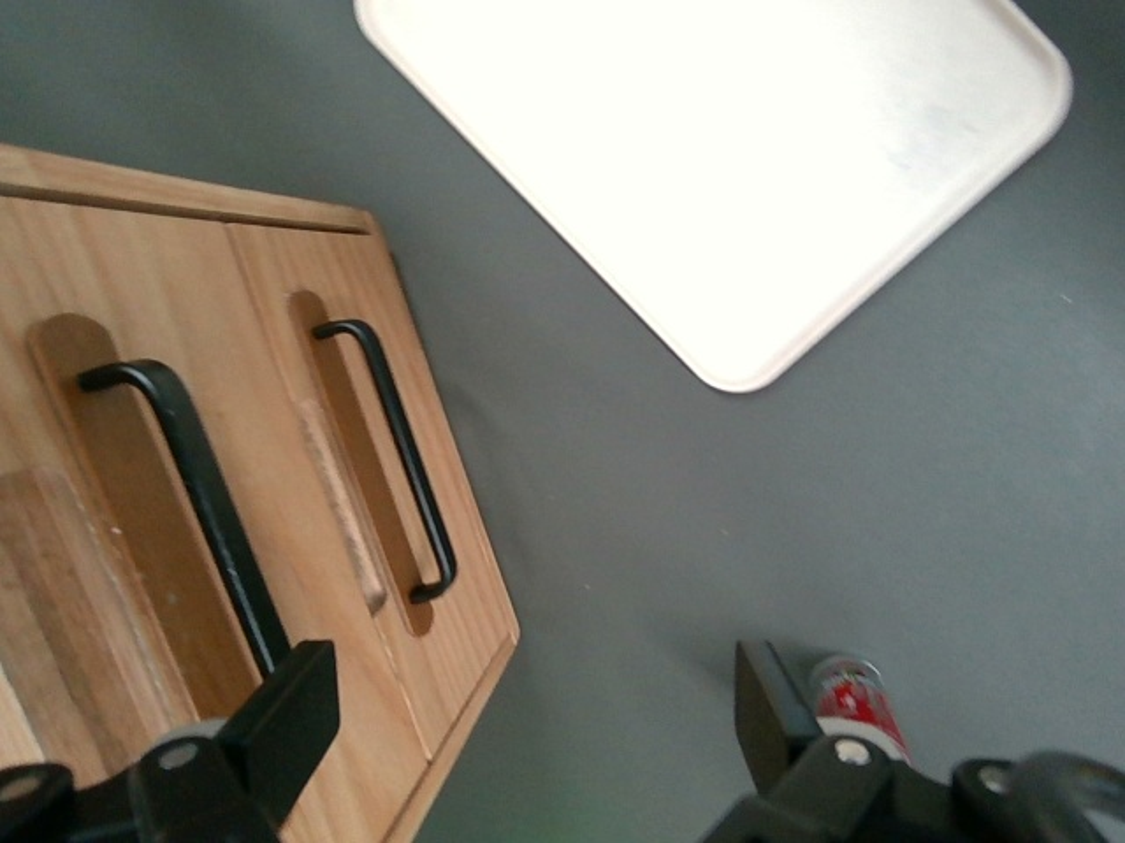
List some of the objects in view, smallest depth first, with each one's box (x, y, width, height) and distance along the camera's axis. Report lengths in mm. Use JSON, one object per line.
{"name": "wooden cabinet", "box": [0, 148, 519, 693], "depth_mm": 226}
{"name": "white tray", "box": [355, 0, 716, 392], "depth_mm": 432}
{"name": "red and white can", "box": [810, 655, 101, 109], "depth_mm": 459}

